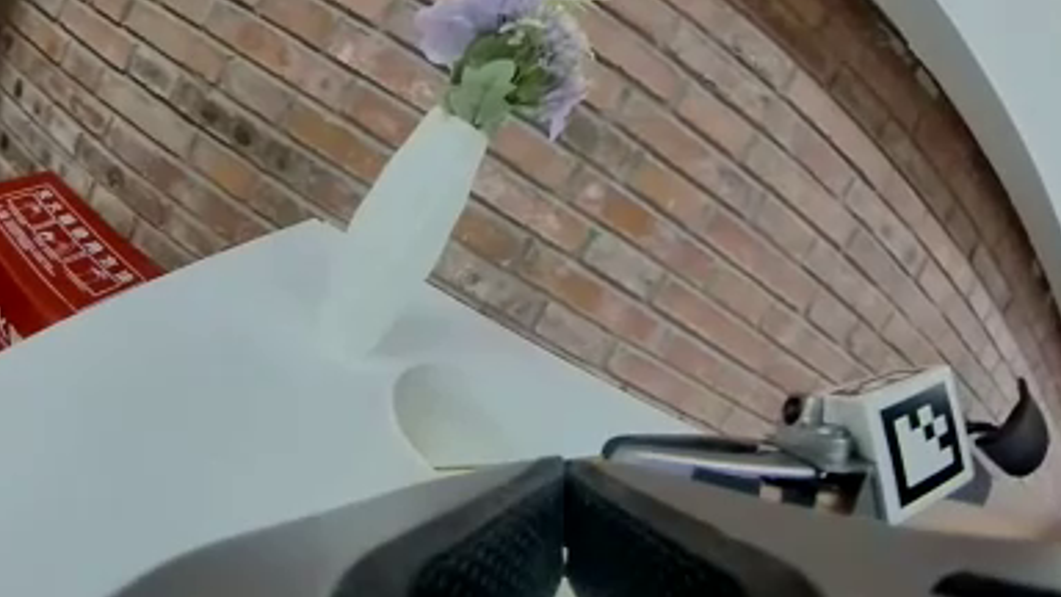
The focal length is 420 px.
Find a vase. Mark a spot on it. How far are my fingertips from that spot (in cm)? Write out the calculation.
Where the fingertips would meet: pixel (592, 444), depth ≈ 11.0 cm
Vase: pixel (393, 241), depth ≈ 30.2 cm
Forward = object depth - fingertip depth = 30.2 - 11.0 = 19.2 cm
Right of the fingertips ≈ -13.7 cm
Down from the fingertips ≈ -6.2 cm
Straight-line distance = √(forward² + right² + down²) = √(19.2² + (-13.7)² + (-6.2)²) = 24.4 cm
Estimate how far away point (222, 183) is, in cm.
48.9
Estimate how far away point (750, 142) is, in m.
0.55
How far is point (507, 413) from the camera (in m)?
0.40
